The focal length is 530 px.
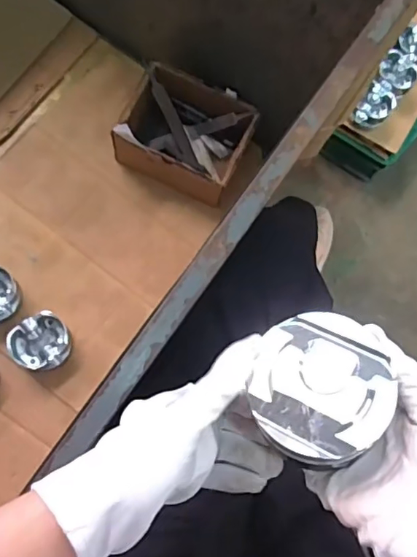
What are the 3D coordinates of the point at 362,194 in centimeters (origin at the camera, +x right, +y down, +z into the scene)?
(33.9, -18.4, 116.6)

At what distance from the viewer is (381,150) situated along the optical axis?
1066mm

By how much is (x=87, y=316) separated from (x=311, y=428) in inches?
23.75

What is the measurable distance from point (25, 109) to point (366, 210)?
71.9 centimetres

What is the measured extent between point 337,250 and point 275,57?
52.5 centimetres

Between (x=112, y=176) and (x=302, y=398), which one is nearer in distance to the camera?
(x=302, y=398)

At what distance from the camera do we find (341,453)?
11.29 inches

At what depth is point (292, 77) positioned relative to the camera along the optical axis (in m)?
0.716

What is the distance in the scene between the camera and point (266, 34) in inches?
27.39

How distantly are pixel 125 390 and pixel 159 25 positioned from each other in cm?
65.0

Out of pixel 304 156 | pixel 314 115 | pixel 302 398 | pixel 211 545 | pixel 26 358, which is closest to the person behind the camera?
pixel 302 398

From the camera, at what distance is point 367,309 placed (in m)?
1.114

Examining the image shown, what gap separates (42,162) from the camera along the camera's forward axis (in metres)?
0.876

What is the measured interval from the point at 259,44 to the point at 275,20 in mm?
55

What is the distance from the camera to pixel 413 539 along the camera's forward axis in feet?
0.896

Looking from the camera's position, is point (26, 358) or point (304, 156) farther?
point (304, 156)

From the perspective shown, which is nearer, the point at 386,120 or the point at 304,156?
the point at 386,120

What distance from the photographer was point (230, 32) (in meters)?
0.747

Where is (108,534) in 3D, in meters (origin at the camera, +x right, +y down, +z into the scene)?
(-0.049, 0.125, 0.259)

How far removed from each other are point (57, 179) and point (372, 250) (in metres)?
0.661

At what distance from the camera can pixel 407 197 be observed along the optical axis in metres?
1.182

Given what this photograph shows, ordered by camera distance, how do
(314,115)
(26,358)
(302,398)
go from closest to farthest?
(302,398), (314,115), (26,358)

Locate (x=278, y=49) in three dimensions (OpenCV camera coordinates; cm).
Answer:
(9.2, -29.9, 69.5)
